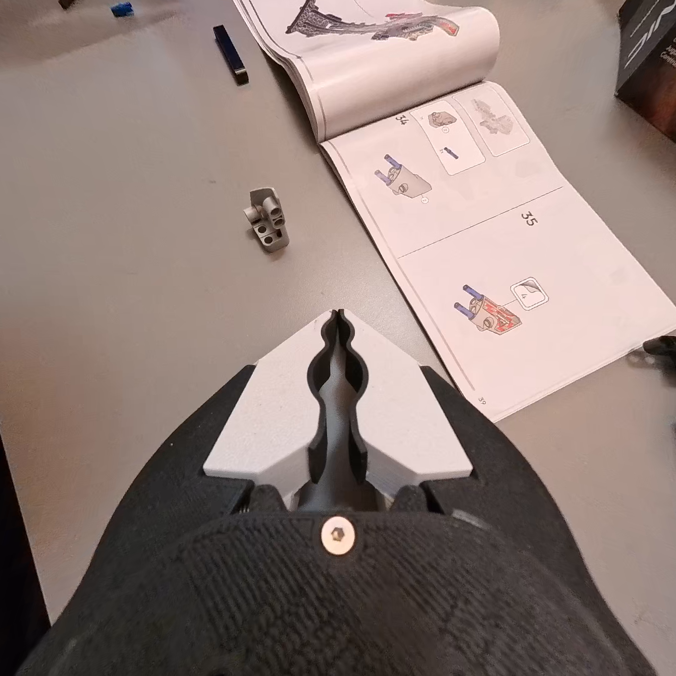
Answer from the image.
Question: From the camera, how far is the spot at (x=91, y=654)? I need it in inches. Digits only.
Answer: 1.5

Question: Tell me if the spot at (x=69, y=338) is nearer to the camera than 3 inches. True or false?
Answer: False

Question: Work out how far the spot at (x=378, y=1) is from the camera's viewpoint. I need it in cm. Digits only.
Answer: 21.9

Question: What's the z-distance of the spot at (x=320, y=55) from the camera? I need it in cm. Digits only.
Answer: 17.0

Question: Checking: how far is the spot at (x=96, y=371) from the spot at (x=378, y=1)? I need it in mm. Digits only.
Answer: 327

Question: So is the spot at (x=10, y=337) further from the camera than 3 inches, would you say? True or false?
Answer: True

